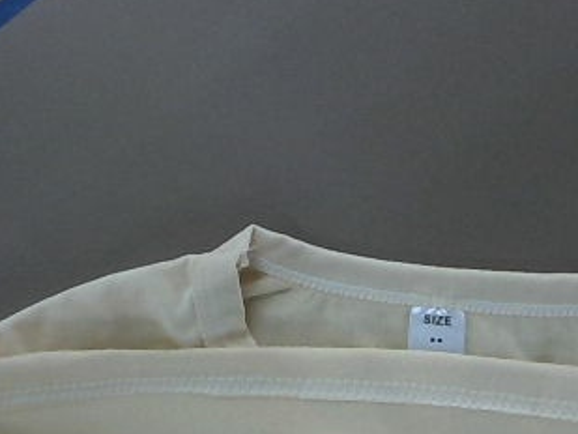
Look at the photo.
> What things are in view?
A cream garment with a small tag lies on a dark grey surface, with a bit of blue in the top left corner.
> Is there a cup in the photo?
No, there is no cup in view.
> Give me the range from the camera to the collar at x=470, y=292. Tell me briefly.
Close to 324 mm.
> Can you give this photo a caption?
The neckline of a pale garment laid out on a plain dark surface.
